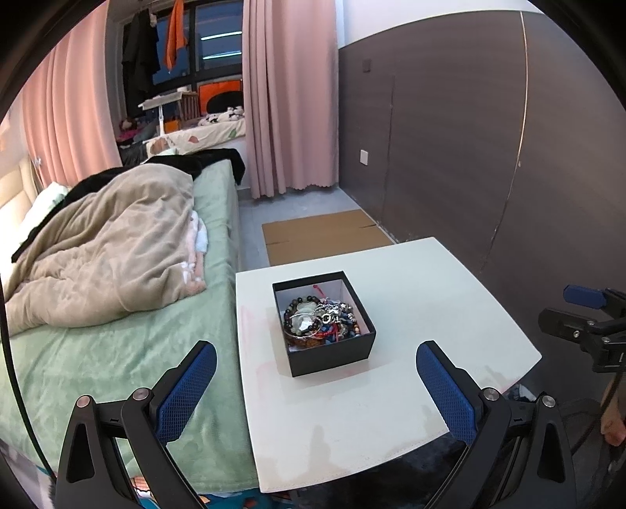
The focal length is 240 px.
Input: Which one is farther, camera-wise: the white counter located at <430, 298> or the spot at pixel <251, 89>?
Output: The spot at pixel <251, 89>
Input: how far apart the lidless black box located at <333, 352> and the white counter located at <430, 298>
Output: 21.5 centimeters
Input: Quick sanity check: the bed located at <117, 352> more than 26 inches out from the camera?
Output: No
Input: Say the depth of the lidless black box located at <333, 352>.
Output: 26.6 centimeters
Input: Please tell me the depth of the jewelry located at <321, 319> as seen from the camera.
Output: 31.6 centimeters
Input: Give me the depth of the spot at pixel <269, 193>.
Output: 168.4 centimeters
